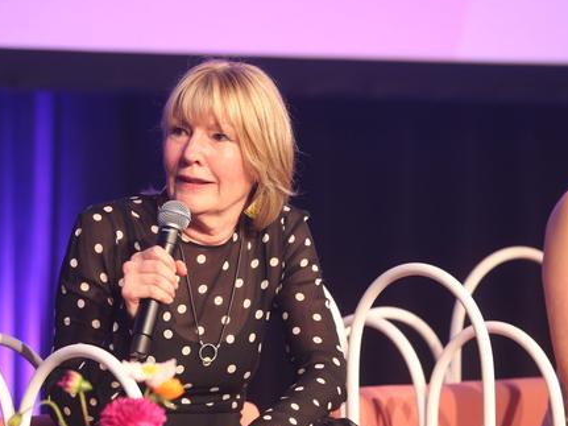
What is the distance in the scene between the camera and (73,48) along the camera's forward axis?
723 centimetres

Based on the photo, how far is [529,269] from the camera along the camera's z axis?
934cm

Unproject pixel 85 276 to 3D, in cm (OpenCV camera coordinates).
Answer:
(-35, 11, 473)

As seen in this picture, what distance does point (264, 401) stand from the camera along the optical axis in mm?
8654

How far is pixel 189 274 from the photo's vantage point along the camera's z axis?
4935mm

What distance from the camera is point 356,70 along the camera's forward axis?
7.73m

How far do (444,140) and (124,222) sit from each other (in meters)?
4.12

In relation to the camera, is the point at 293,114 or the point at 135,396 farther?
the point at 293,114

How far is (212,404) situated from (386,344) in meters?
4.28

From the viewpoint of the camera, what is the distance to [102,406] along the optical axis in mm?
4674

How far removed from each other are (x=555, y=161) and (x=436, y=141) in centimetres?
51

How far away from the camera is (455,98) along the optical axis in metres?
7.90

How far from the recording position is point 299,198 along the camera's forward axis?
342 inches

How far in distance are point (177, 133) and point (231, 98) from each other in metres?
0.12

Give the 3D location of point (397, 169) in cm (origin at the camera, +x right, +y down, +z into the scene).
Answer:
(38, -14, 887)

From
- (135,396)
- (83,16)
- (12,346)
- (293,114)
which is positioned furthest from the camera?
(293,114)

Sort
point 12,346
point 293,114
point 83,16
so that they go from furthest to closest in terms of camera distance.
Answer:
1. point 293,114
2. point 83,16
3. point 12,346

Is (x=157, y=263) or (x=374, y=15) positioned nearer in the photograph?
(x=157, y=263)

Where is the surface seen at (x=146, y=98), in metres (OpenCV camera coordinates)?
(-0.42, -0.35, 8.22)

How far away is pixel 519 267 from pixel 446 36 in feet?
5.47

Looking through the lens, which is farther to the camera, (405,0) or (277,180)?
(405,0)

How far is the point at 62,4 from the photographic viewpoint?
7151mm

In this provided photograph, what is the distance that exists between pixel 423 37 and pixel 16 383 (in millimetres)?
1648
